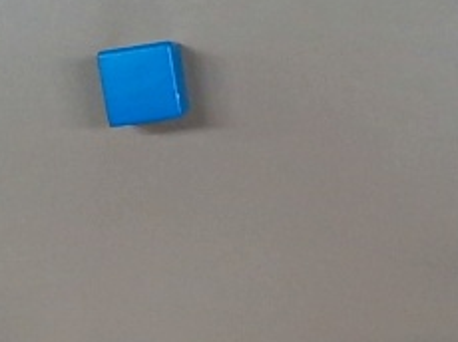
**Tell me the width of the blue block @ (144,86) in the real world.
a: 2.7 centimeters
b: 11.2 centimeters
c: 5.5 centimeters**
c

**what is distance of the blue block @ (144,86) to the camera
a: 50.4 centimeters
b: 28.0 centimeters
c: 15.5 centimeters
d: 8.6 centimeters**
a

